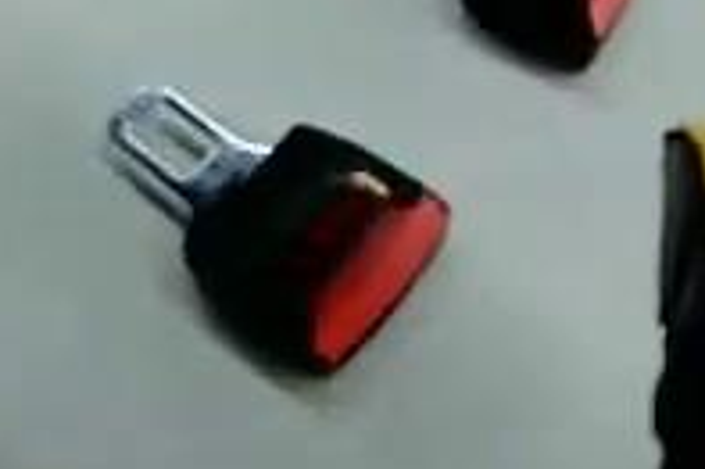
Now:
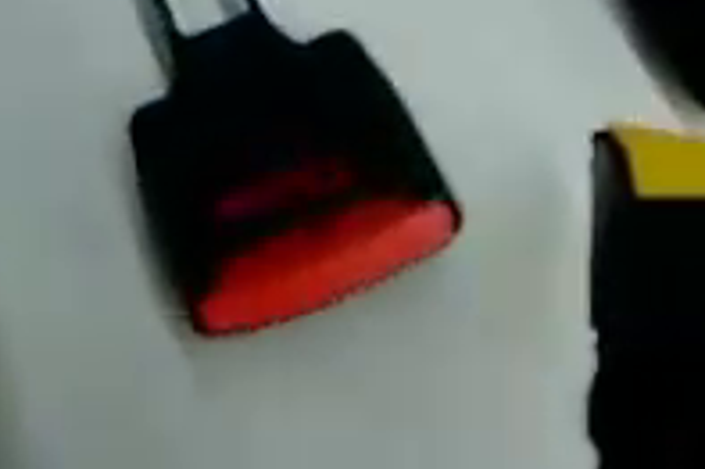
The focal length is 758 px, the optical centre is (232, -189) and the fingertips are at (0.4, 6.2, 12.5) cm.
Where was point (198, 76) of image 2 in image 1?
[210, 201]
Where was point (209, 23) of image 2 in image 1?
[195, 168]
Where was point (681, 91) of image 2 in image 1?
[550, 69]
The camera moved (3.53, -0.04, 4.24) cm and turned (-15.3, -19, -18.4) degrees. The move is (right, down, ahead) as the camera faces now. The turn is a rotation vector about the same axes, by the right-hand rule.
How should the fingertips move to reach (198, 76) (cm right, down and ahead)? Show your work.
In image 1: (210, 201)
Lens distortion: too large to triangulate
Depth by eye ~ 13.1 cm
Right of the camera ~ -0.6 cm
Down from the camera ~ 4.8 cm
Offset = (right, down, depth) - fingertips = (-0.6, 4.8, 13.1) - (0.4, 6.2, 12.5) = (-1.0, -1.4, 0.6) cm
If I closed now, would that point be between the fingertips? maybe
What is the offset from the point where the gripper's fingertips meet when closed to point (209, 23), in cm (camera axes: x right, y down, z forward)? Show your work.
In image 1: (195, 168)
Lens distortion: too large to triangulate
Depth by eye ~ 15.9 cm
Right of the camera ~ -0.5 cm
Down from the camera ~ 4.6 cm
Offset = (right, down, depth) - fingertips = (-0.5, 4.6, 15.9) - (0.4, 6.2, 12.5) = (-0.9, -1.6, 3.4) cm
If I closed now, would that point be between the fingertips? no
